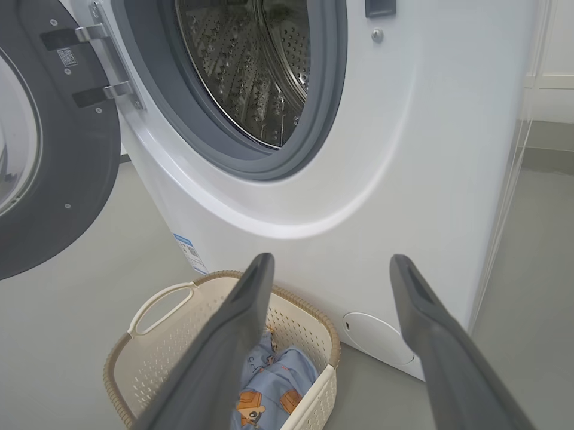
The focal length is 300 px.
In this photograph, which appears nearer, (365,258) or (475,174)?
(475,174)

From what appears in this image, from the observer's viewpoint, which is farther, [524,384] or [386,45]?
[524,384]

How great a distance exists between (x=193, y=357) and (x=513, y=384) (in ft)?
1.634

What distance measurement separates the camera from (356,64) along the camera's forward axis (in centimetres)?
23.8

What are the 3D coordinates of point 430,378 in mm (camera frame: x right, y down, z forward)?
(36, 42, 67)

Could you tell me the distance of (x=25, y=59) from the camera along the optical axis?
0.394m

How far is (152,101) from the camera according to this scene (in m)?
0.467

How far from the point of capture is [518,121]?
0.173 m

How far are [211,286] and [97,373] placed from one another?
0.297 m

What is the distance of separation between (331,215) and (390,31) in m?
0.183

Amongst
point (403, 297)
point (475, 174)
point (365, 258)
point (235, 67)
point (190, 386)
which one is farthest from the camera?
point (235, 67)

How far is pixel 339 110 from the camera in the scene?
0.271 metres

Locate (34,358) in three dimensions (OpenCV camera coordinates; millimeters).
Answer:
(-531, 304, 642)

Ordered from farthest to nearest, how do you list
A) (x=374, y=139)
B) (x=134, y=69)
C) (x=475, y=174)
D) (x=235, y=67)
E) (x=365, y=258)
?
(x=235, y=67)
(x=134, y=69)
(x=365, y=258)
(x=374, y=139)
(x=475, y=174)

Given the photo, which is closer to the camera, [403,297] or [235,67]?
[403,297]

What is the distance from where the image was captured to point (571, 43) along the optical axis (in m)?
0.732

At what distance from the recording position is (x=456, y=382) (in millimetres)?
57

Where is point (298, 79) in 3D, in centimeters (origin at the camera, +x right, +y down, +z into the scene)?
(2.6, -30.6, 69.2)

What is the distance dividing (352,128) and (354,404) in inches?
15.10

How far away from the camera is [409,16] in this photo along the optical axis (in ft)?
0.637

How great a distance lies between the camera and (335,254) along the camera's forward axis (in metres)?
0.349

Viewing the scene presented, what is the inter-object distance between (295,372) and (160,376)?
224 mm

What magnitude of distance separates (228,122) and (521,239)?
0.645m
